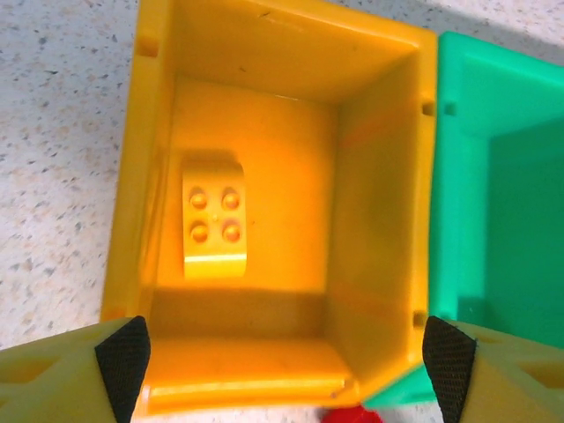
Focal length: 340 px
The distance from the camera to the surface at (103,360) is 72 mm.
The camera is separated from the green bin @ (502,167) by 237 mm.
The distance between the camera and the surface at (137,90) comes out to 112 mm.
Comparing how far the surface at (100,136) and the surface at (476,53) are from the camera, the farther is the surface at (100,136).
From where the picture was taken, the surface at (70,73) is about 177 mm away.
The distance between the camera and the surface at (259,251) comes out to 198 mm.
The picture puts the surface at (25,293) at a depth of 167 mm.
